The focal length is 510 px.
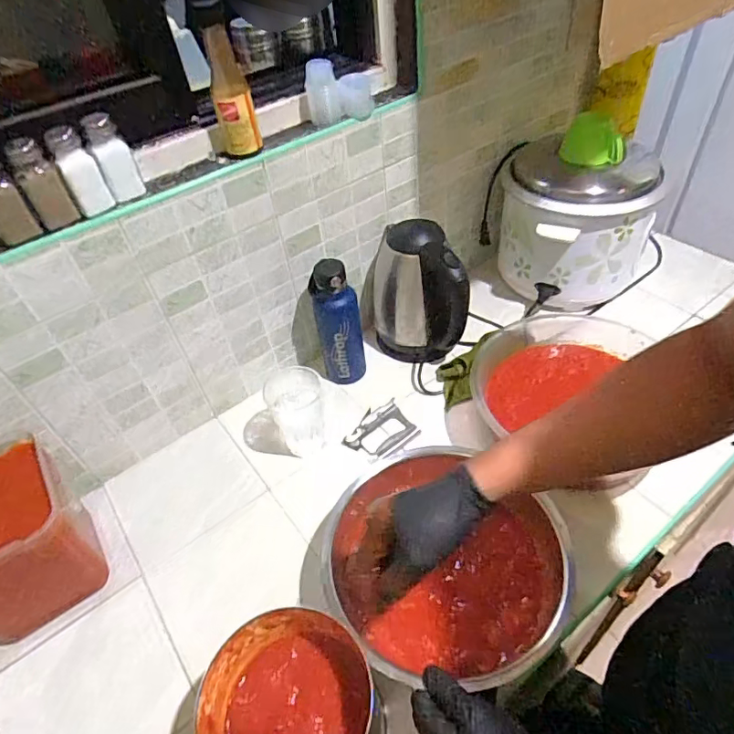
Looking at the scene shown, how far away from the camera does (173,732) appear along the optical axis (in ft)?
1.87

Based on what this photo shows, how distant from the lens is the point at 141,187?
24.14 inches

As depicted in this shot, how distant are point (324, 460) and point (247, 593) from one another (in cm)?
21.7

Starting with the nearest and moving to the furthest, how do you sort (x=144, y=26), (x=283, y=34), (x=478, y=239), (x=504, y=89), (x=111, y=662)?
1. (x=144, y=26)
2. (x=111, y=662)
3. (x=283, y=34)
4. (x=504, y=89)
5. (x=478, y=239)

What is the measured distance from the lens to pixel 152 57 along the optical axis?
588mm

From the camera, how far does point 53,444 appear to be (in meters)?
0.71

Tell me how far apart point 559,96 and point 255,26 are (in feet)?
1.99

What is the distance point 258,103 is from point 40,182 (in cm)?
29.2

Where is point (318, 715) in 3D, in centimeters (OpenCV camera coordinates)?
(-4.9, 34.7, 50.9)

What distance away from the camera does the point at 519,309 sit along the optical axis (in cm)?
102.8

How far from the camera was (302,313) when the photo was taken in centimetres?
86.9

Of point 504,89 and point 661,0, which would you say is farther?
point 504,89

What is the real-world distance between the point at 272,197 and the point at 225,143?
3.57 inches

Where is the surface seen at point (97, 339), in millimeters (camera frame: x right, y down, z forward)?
(-355, -37, 672)

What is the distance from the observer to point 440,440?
79.2cm

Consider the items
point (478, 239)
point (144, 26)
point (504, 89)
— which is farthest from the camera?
point (478, 239)

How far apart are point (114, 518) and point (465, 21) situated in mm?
874

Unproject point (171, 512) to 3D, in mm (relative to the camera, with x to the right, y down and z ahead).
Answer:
(-285, 212, 743)

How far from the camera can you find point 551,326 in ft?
2.72

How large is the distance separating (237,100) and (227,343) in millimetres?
347

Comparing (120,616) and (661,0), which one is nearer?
(661,0)

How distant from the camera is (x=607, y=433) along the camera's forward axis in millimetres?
454

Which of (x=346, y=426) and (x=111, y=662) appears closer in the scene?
(x=111, y=662)
